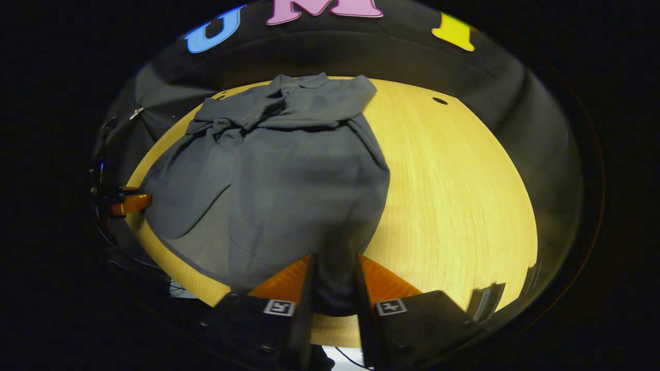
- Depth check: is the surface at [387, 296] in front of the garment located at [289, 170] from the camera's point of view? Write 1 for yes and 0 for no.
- 1
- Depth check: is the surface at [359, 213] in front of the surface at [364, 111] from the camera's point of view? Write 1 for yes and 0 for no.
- 1
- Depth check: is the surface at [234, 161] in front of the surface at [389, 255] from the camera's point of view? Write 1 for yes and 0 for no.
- 0
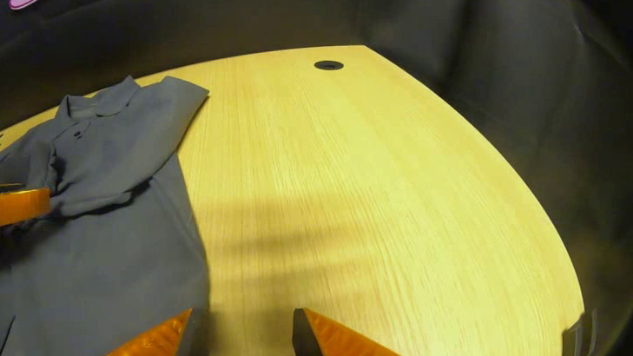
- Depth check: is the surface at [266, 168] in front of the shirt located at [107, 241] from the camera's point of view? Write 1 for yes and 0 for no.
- 0
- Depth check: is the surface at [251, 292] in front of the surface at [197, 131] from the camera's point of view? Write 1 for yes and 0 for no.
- 1
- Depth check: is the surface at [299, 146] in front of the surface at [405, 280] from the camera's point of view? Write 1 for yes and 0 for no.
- 0
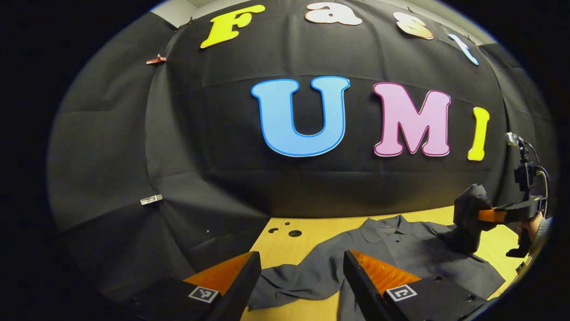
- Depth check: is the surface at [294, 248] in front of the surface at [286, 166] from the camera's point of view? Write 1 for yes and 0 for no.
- 1
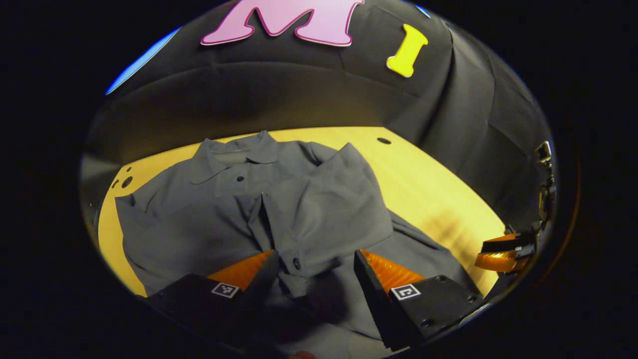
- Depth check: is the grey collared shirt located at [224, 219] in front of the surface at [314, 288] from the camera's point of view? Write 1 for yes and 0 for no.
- 0
